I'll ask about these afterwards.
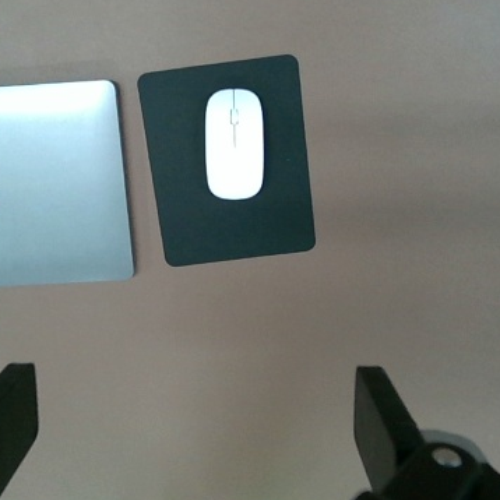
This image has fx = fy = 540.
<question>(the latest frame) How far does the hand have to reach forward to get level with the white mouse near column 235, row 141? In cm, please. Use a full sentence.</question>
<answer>The fingertips would draw level with the white mouse near column 235, row 141 after a forward move of 38 centimeters.</answer>
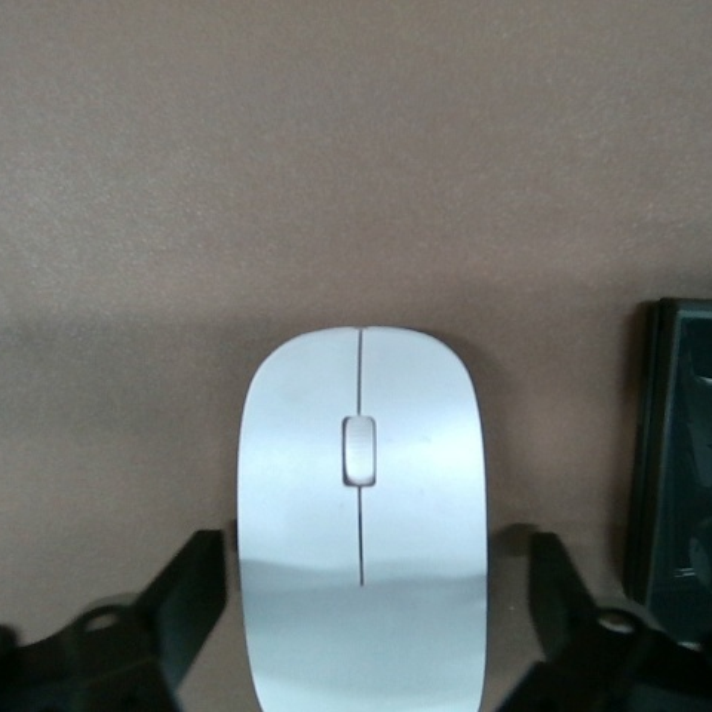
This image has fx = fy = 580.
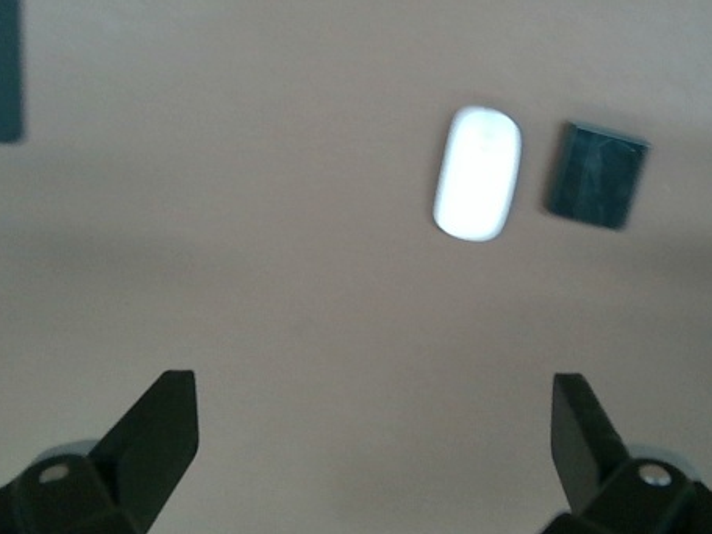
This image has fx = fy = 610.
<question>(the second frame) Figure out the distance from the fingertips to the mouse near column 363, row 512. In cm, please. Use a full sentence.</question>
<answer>The Euclidean distance from the gripper fingertips to the mouse near column 363, row 512 is 5 centimeters.</answer>
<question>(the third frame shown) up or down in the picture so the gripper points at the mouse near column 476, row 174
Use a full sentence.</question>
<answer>Seen from the hand camera, aiming at the mouse near column 476, row 174 calls for a shift up.</answer>
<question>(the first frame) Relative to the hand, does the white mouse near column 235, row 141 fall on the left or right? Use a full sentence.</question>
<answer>Relative to the gripper, the white mouse near column 235, row 141 is on the right.</answer>
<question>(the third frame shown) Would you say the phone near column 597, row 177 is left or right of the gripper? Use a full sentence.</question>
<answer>Relative to the end effector, the phone near column 597, row 177 falls on the right.</answer>
